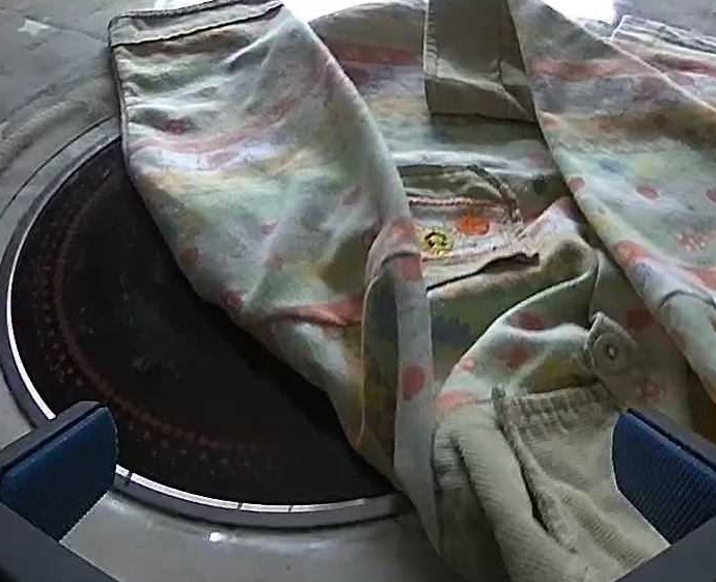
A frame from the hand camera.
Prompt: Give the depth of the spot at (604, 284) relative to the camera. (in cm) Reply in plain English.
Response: Looking through the camera, the spot at (604, 284) is about 25.2 cm away.

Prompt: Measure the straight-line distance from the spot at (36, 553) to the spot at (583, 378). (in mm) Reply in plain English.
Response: The real-world distance between the spot at (36, 553) and the spot at (583, 378) is approximately 192 mm.

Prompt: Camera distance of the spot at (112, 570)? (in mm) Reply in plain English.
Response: Measured from the camera, the spot at (112, 570) is 197 mm away.

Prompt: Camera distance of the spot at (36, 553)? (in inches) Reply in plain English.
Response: Relative to the camera, the spot at (36, 553) sits at a depth of 3.0 in.

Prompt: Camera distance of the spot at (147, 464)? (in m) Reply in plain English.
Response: From where the picture was taken, the spot at (147, 464) is about 0.230 m away.

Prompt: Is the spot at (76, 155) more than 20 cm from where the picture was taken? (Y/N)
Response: Y

